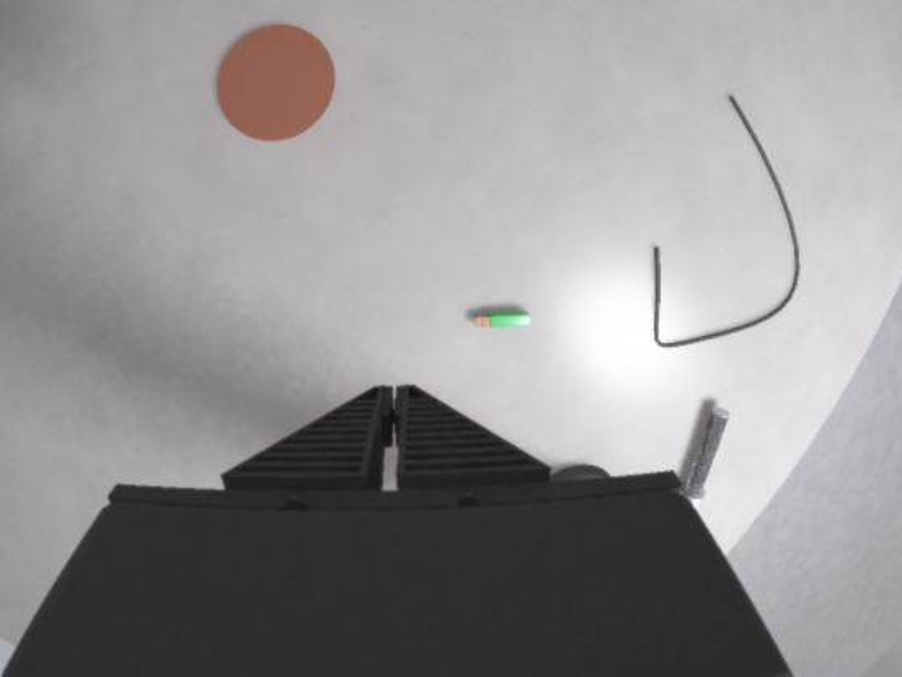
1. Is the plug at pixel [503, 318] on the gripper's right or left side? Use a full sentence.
To line up with the plug at pixel [503, 318], the gripper must shift right.
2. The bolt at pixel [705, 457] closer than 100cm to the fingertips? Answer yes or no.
yes
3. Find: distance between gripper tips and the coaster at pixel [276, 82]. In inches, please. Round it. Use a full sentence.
From the fingertips, the distance to the coaster at pixel [276, 82] comes to 11in.
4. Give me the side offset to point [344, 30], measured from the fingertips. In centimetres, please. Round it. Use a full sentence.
The horizontal offset in the image from the tool tip to point [344, 30] is 4cm left.
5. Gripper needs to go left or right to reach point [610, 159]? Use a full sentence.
Aligning the TCP with point [610, 159] requires a shift to the right.
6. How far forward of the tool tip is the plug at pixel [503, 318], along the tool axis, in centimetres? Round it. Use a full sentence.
Depth-wise, along the approach, the plug at pixel [503, 318] lies in front of the fingers by 23cm.
